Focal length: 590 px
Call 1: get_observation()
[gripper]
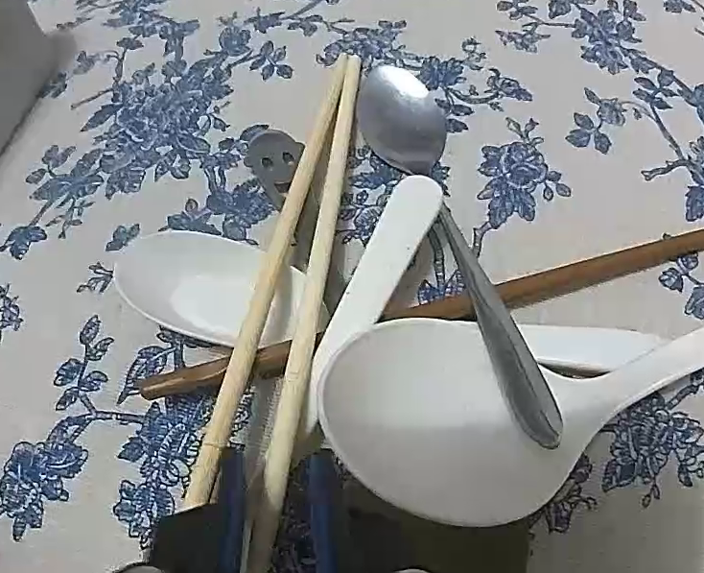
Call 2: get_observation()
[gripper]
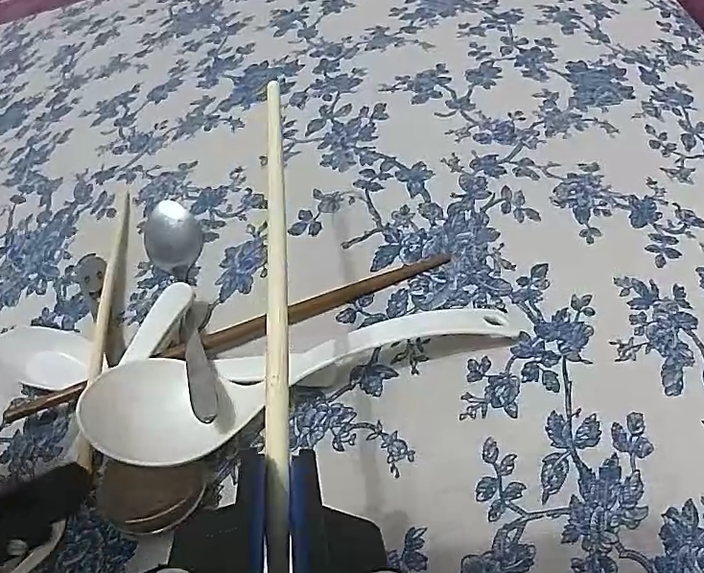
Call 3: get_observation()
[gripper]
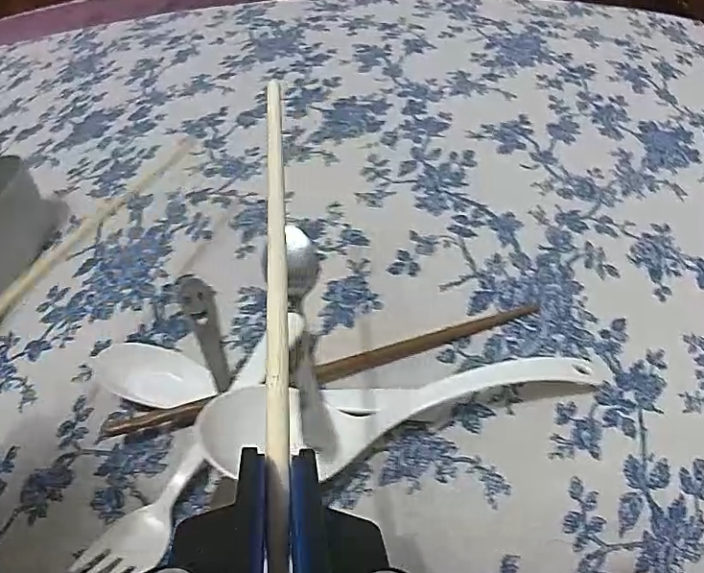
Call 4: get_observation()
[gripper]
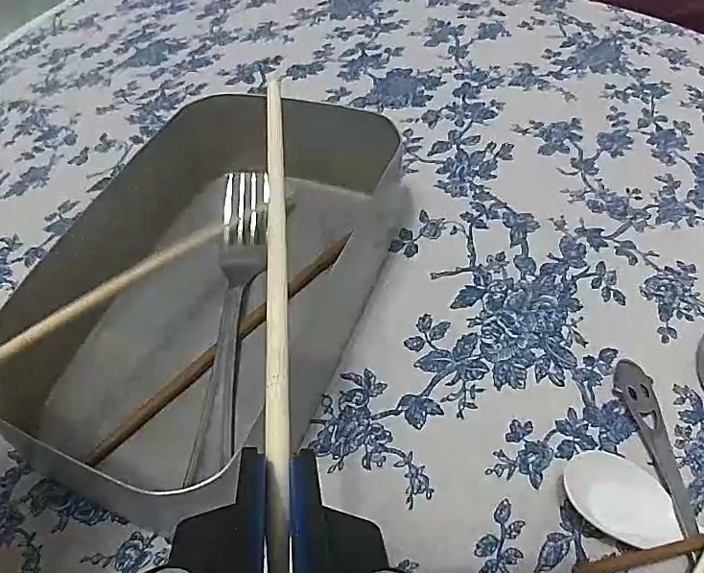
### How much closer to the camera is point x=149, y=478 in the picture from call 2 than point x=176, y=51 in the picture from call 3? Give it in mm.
369

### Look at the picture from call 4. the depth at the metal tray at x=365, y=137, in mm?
293

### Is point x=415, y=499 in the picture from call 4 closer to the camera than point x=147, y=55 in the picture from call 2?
Yes

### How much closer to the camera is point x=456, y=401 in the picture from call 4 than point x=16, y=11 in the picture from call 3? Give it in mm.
1097

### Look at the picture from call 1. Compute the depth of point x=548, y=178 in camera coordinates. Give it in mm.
186

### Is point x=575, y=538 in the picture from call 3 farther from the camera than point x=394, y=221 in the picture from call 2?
No

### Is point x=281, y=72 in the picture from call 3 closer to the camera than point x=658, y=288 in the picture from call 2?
No

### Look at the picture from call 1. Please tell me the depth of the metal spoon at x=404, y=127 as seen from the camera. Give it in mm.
192

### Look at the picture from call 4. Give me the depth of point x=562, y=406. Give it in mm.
234

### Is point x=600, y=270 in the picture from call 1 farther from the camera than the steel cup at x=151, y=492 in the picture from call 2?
No

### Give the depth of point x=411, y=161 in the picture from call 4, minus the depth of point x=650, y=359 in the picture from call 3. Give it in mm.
92

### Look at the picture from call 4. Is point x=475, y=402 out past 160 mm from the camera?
Yes

